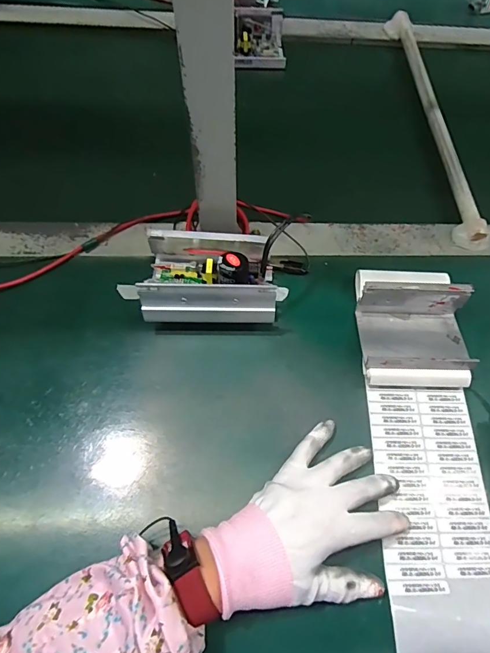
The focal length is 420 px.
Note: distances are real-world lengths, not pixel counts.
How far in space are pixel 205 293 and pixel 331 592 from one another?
0.895 feet

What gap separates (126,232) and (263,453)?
11.87 inches

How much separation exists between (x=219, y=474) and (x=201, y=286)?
17.6 centimetres

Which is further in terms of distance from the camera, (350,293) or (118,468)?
(350,293)

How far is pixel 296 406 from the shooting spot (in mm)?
416

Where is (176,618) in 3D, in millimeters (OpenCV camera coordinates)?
(-44, 188, 266)

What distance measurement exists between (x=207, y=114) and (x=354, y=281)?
231 millimetres

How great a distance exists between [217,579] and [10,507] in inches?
7.88

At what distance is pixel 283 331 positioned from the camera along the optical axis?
450mm

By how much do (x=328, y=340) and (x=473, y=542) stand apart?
0.228m

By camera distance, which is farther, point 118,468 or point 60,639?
point 118,468

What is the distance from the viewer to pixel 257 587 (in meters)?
0.288

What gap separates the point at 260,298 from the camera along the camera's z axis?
409 mm

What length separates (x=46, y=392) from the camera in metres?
0.417

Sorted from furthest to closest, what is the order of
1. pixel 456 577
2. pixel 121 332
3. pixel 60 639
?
pixel 121 332 → pixel 456 577 → pixel 60 639

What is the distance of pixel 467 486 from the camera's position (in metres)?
0.370

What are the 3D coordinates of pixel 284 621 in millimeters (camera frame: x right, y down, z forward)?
(32, 236, 323)

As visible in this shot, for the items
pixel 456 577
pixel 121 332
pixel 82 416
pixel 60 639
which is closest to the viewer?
pixel 60 639

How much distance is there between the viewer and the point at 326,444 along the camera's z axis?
15.28 inches

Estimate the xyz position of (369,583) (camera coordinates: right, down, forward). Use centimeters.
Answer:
(9.8, 20.2, 31.4)

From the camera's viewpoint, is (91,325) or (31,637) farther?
(91,325)

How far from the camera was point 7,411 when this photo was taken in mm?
410

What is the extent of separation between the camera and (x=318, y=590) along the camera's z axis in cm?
30.2
